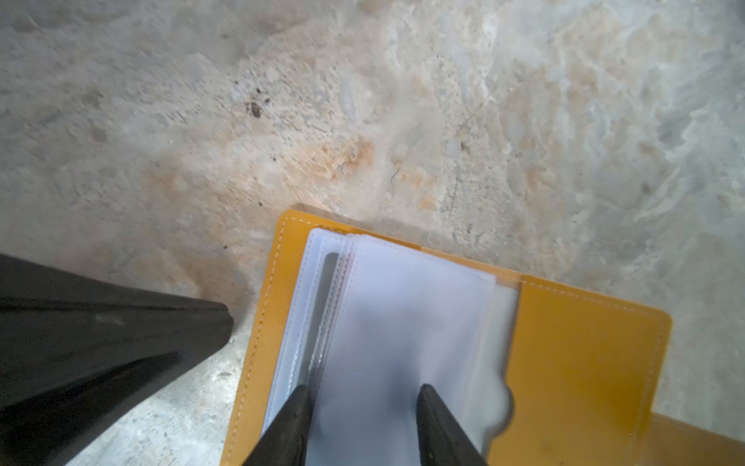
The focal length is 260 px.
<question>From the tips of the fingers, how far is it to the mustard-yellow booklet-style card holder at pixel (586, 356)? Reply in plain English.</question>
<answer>Straight-line range from the fingertips to the mustard-yellow booklet-style card holder at pixel (586, 356): 9.3 centimeters.</answer>
